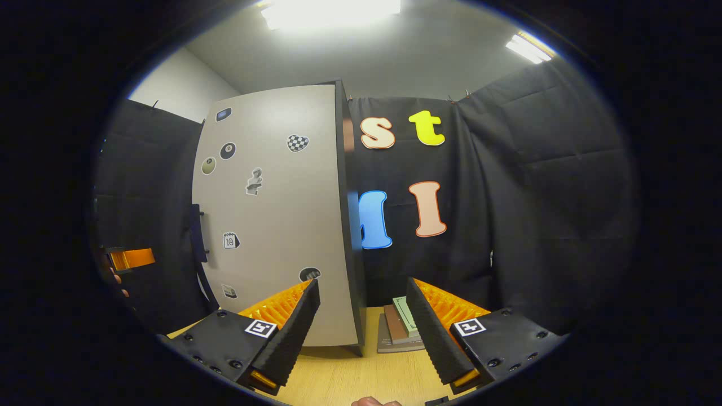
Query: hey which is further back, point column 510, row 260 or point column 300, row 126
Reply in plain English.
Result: As for point column 510, row 260 and point column 300, row 126, the farther away is point column 510, row 260.
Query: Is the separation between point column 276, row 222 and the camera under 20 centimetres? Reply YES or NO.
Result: NO
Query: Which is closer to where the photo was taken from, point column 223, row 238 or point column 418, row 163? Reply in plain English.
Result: Of point column 223, row 238 and point column 418, row 163, the camera is closer to point column 223, row 238.
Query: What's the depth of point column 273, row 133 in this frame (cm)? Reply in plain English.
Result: Point column 273, row 133 sits 34.4 centimetres from the camera.
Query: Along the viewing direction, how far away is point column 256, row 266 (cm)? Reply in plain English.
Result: From the viewpoint of this photo, point column 256, row 266 is 33.3 centimetres away.
